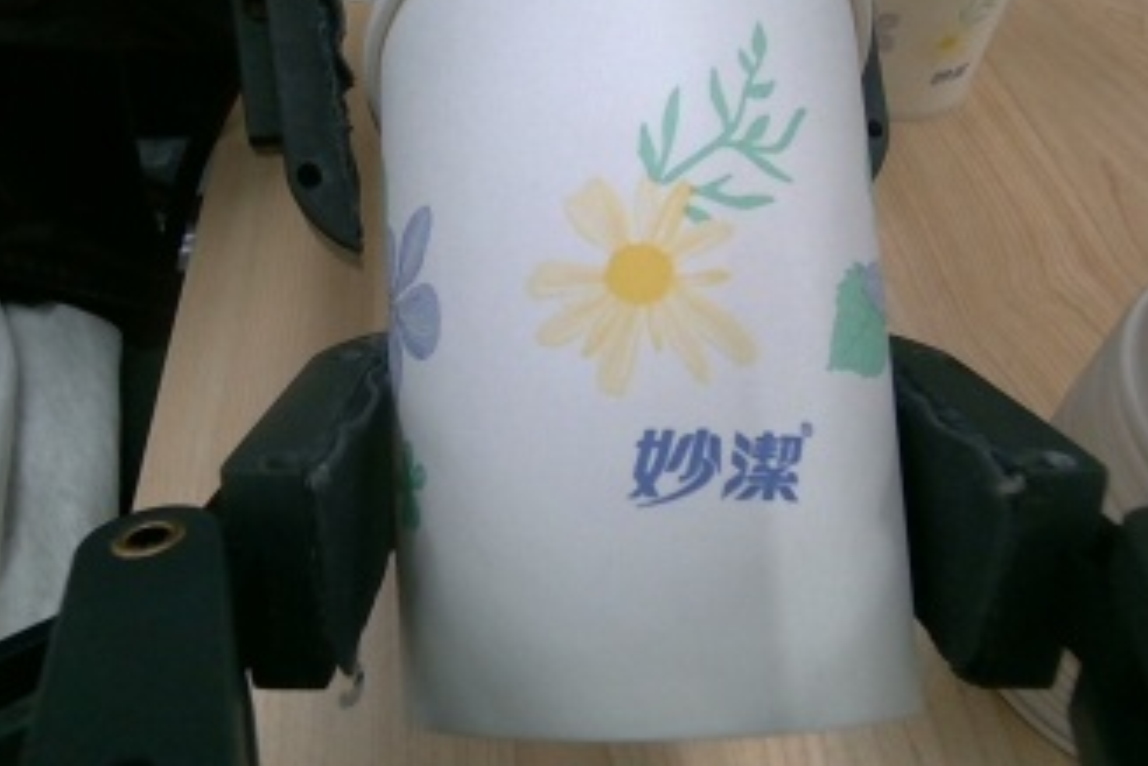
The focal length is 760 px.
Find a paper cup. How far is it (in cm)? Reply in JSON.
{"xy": [652, 564], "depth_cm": 6.9}
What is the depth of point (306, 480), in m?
0.07
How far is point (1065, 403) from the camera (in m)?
0.14
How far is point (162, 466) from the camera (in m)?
0.25
